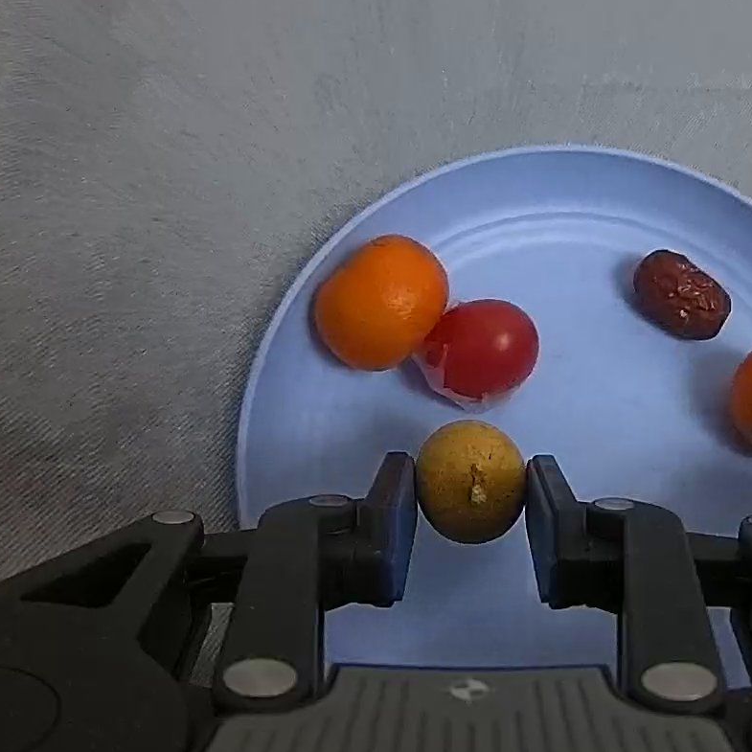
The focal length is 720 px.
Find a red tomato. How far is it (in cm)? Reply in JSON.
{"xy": [482, 347], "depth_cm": 18.7}
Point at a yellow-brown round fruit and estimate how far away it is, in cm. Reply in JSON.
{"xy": [472, 495], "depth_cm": 13.0}
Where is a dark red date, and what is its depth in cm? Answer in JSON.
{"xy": [683, 294], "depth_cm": 21.3}
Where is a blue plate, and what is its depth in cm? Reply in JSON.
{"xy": [573, 196], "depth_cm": 22.8}
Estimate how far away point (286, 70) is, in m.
0.253
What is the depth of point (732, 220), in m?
0.224
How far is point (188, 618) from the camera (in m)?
0.080
